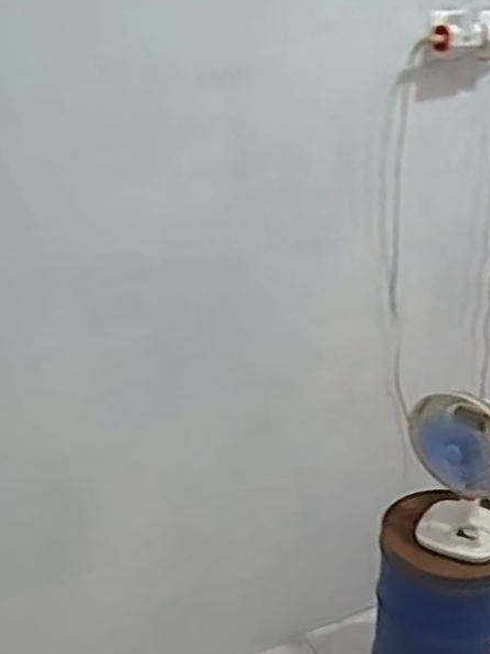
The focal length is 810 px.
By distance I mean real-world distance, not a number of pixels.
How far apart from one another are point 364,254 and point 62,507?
0.820 meters

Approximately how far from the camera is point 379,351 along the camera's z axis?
5.668ft

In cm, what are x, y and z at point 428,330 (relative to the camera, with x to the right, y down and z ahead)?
(40.7, 0.9, 177.4)

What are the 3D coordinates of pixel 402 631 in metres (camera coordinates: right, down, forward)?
(0.323, 0.626, 1.597)

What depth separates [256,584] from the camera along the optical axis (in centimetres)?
185.6

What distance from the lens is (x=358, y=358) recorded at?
5.636 feet

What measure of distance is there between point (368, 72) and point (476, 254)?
48.8 centimetres

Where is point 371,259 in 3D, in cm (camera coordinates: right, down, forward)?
(25.8, -13.5, 165.6)

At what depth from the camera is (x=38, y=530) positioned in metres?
1.735

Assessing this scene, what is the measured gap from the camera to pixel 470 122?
1.638 meters

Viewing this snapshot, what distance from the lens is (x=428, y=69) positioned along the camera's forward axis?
154.2 cm

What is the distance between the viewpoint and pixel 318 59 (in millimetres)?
1462

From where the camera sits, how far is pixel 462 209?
1714 millimetres

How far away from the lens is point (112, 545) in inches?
70.17

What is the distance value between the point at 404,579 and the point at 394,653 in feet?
0.620
